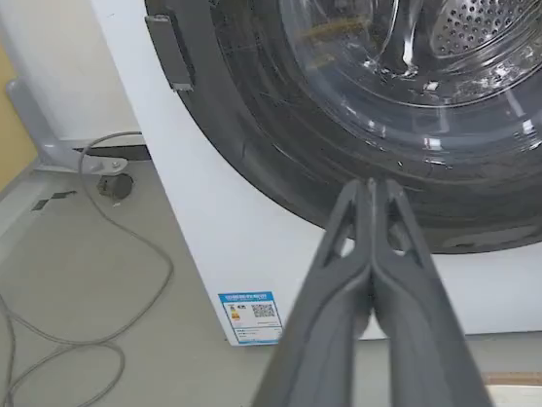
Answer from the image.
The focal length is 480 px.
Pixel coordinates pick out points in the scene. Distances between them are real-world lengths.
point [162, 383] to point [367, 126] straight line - 48.2 cm
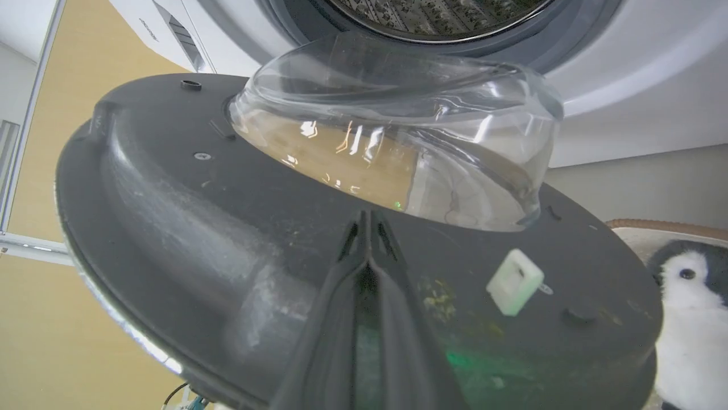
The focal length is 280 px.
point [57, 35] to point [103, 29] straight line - 14.5 cm
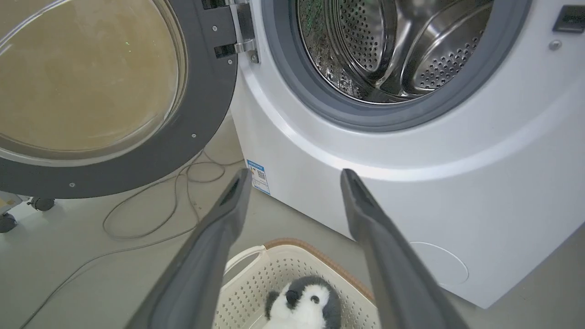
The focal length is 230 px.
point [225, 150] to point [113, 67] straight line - 62.9 cm
